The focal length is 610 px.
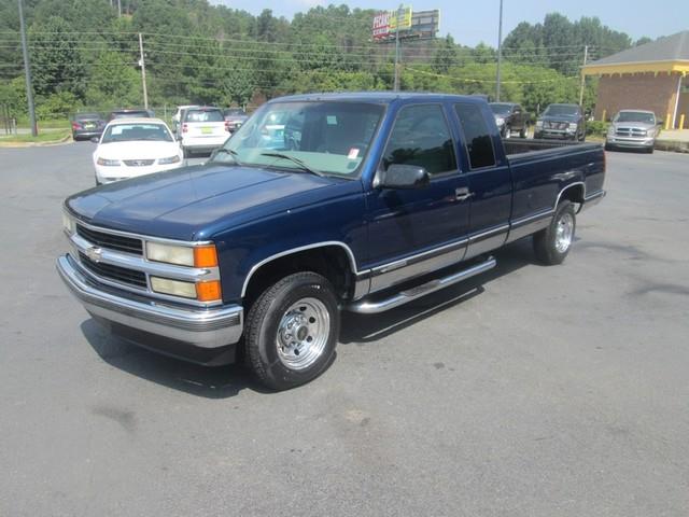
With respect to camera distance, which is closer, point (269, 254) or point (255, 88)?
point (269, 254)

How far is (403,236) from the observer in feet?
15.5

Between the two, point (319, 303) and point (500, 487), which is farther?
point (319, 303)

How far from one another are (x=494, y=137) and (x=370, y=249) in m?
2.11

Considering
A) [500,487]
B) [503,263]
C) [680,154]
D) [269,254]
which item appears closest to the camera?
[500,487]

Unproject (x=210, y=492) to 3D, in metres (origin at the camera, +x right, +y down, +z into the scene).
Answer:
(-0.67, 1.17, 3.07)

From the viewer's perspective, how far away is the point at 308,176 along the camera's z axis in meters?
4.48

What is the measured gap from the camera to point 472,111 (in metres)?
5.66

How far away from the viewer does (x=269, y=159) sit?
4895 mm

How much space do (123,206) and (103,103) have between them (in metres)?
69.0

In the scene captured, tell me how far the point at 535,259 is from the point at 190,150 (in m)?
15.9

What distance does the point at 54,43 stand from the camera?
69.8m

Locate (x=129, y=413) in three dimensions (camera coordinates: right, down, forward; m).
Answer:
(-1.35, 0.97, 3.84)

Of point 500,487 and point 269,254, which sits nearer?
point 500,487

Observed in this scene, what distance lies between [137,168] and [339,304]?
25.6ft

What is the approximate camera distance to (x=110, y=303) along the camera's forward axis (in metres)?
3.89

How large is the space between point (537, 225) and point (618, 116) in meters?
21.4

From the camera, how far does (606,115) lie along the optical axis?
41.7 metres

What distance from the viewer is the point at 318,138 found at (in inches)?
193

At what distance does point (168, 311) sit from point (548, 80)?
252 ft

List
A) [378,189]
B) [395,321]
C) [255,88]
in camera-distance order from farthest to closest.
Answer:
[255,88], [395,321], [378,189]

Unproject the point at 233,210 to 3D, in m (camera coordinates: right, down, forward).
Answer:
(-0.68, -0.29, 3.73)

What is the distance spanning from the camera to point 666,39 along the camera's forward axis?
133ft
